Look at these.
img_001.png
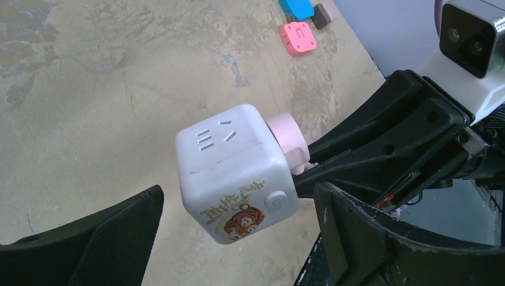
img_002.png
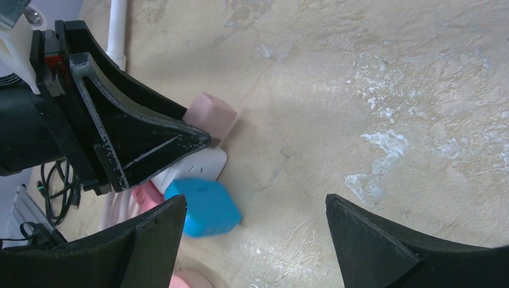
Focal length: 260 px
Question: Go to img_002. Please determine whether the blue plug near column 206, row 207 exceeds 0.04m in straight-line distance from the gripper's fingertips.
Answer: Yes.

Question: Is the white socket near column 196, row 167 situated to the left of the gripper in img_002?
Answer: Yes.

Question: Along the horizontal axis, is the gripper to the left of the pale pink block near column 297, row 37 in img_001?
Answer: Yes.

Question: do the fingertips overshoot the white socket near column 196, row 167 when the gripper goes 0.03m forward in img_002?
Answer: No.

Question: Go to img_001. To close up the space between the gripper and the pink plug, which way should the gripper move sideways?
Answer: Right.

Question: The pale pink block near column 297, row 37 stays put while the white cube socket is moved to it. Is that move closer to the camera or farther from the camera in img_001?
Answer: Farther.

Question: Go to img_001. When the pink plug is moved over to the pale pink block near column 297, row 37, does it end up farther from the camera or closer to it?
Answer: Farther.

